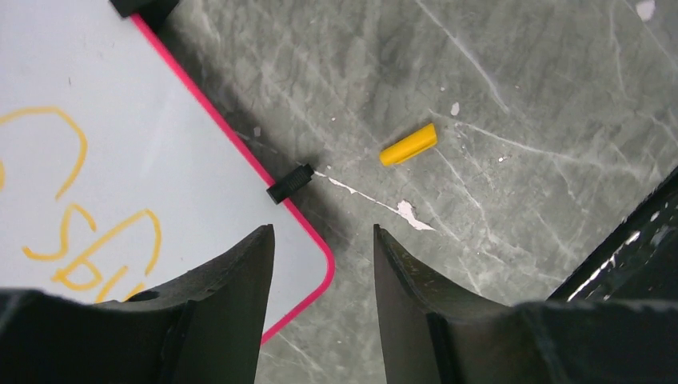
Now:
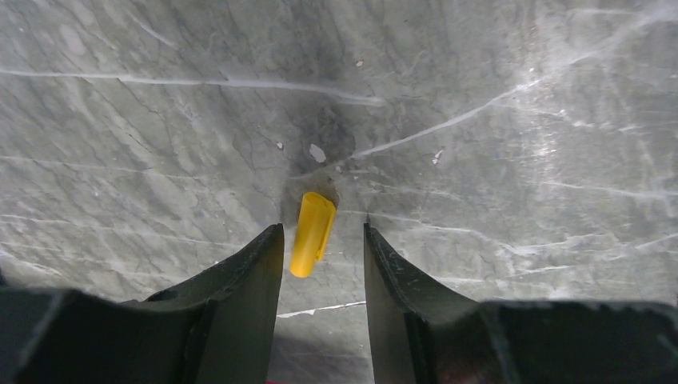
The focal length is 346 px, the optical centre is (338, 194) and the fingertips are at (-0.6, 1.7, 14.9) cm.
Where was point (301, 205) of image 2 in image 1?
[419, 127]
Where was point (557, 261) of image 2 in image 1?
[502, 256]
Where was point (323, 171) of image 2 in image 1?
[448, 120]
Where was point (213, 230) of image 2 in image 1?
[355, 99]
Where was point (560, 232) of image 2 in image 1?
[517, 241]
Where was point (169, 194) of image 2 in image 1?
[354, 61]
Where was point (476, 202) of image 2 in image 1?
[498, 195]
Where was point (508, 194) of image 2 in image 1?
[514, 203]
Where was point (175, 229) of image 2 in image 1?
[334, 81]
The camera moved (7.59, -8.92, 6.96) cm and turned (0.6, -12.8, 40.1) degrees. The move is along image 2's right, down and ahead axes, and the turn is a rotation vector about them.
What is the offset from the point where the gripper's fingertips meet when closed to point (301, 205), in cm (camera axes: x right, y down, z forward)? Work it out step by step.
Match in image 1: (419, 127)
Lens distortion: small
With the camera's turn undone = (419, 127) rotated by (-0.6, 12.8, -40.1) degrees = (432, 61)
Disparity in y = 61 − 205 = -144 px
Pixels from centre = 61 − 194 = -133 px
Depth = (focal length × move down − pixels from centre × move ahead) / disparity = (346 × (-8.92) − (-133) × 6.96) / (-144) = (-3086.32 − (-925.68)) / (-144) = -2160.64 / (-144) = 15.0 cm
Right of the camera = (x − centre x) × depth / focal length = (301 − 338) × 15.0 / 346 = -1.6 cm
Down from the camera = (y − centre y) × depth / focal length = (205 − 194) × 15.0 / 346 = 0.5 cm
Offset = (right, down, depth) − fingertips = (-1.6, 0.5, 15.0) − (-0.6, 1.7, 14.9) = (-1.0, -1.2, 0.1) cm
Between the fingers? maybe
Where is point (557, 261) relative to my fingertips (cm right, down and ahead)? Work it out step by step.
Match in image 1: (502, 256)
Lens distortion: small
With the camera's turn undone = (502, 256) rotated by (-0.6, 12.8, -40.1) degrees = (607, 102)
Disparity in y = 102 − 261 = -159 px
Pixels from centre = 102 − 194 = -92 px
Depth = (focal length × move down − pixels from centre × move ahead) / disparity = (346 × (-8.92) − (-92) × 6.96) / (-159) = (-3086.32 − (-640.32)) / (-159) = -2446 / (-159) = 15.4 cm
Right of the camera ≈ 9.9 cm
Down from the camera ≈ 3.0 cm
Offset = (right, down, depth) − fingertips = (9.9, 3.0, 15.4) − (-0.6, 1.7, 14.9) = (10.5, 1.3, 0.5) cm
Between the fingers? no
